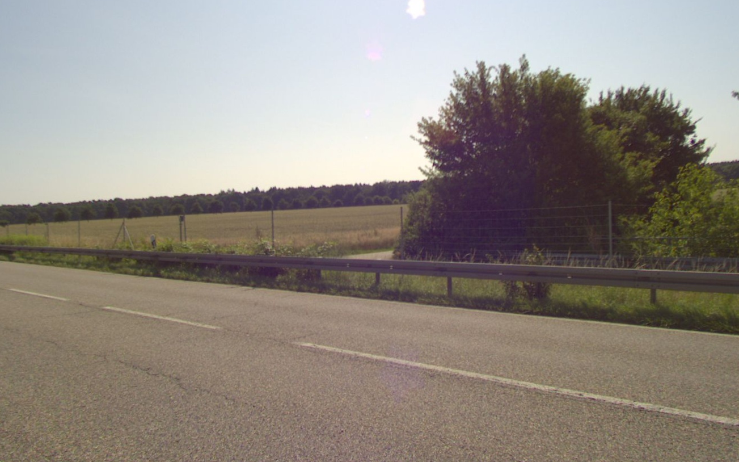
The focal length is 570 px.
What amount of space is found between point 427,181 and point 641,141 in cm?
1303

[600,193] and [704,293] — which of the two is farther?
[600,193]

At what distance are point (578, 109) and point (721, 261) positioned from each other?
8.26 m

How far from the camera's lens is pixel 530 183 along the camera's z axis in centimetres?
1895

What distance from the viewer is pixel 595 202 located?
20832 mm

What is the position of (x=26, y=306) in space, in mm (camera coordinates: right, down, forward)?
(-7393, 1581, 12019)

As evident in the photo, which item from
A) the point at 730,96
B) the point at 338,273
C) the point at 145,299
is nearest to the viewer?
the point at 145,299

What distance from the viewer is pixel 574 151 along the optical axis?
1909cm

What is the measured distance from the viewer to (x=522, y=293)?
36.1ft

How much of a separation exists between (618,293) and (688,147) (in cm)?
3520

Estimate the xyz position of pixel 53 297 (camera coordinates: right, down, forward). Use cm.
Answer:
(-783, 158, 1379)

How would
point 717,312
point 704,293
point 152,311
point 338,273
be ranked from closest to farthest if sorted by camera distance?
point 717,312 → point 704,293 → point 152,311 → point 338,273

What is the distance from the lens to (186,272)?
17.9 meters

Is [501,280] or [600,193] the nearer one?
[501,280]

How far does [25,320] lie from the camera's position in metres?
9.92

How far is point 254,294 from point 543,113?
12136mm

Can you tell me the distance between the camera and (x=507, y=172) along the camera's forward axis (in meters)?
19.3

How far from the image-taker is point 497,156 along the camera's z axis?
19508 millimetres

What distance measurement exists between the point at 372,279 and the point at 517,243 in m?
5.85

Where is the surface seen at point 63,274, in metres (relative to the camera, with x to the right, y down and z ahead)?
(-11.92, 1.63, 21.71)

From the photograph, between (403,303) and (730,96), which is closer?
(403,303)

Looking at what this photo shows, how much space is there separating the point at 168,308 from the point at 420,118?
1354 cm

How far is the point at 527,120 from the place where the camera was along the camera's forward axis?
19.4m
